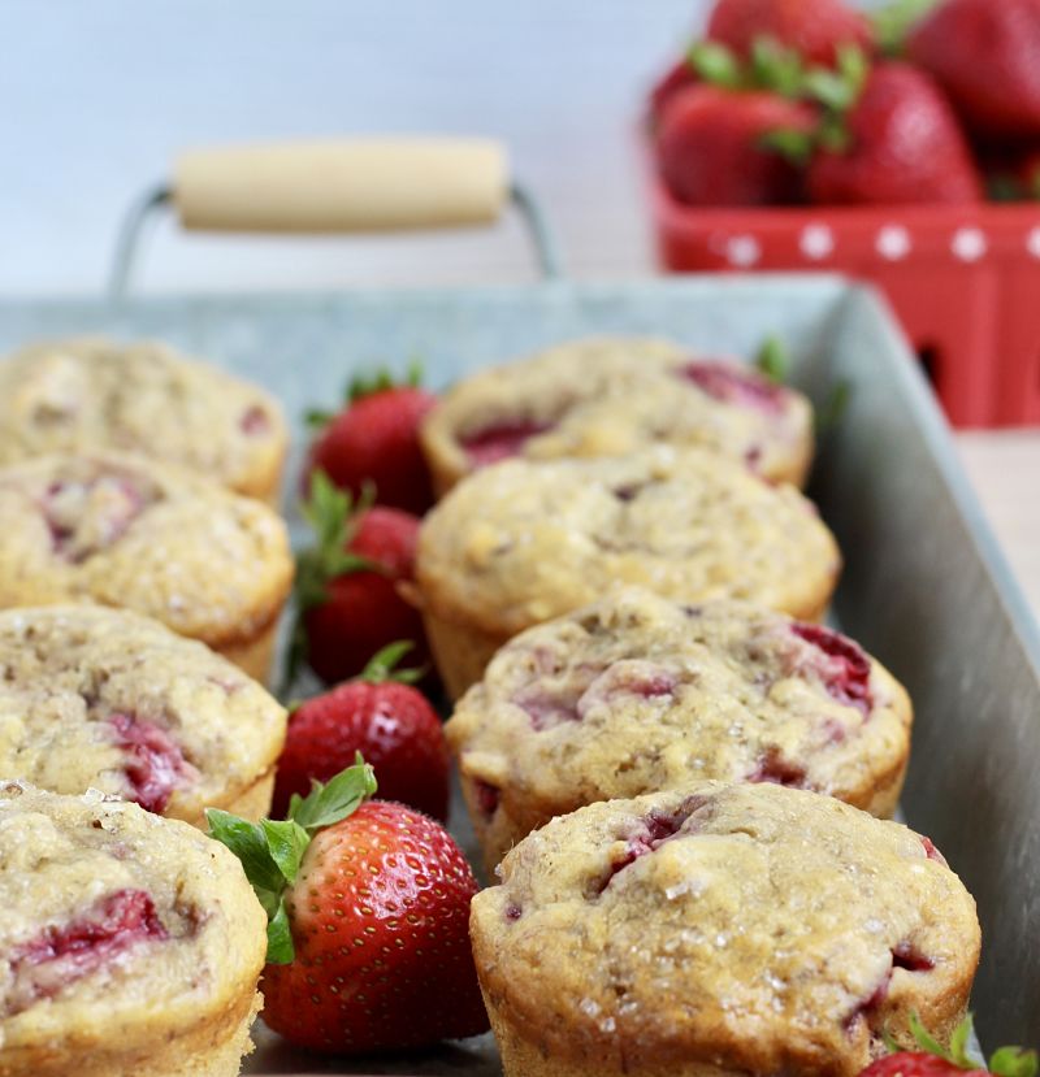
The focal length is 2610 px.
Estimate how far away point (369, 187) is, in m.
0.621
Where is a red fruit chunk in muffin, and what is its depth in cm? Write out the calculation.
Position in the image: (83, 945)
Edge pixels: (13, 993), (154, 904)
Apparent span = √((154 - 13)² + (993 - 904)²) = 167 px
Physical span ≈ 2.2 cm
Distance from the camera = focal length × physical span / apparent span = 2610 × 2.2 / 167 = 34.4 cm
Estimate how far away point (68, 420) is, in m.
0.533
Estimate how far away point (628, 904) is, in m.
0.353
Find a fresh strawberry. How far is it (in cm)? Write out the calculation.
Position in the image: (360, 921)
Edge pixels: (298, 797), (420, 1046)
Apparent span = √((420 - 298)² + (1046 - 797)²) = 277 px
Physical span ≈ 4.0 cm
Distance from the camera = focal length × physical span / apparent span = 2610 × 4.0 / 277 = 37.7 cm
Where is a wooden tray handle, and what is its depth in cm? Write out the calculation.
Position in the image: (341, 185)
Edge pixels: (172, 192), (507, 179)
Apparent span = √((507 - 172)² + (192 - 179)²) = 335 px
Physical span ≈ 8.0 cm
Distance from the camera = focal length × physical span / apparent span = 2610 × 8.0 / 335 = 62.3 cm
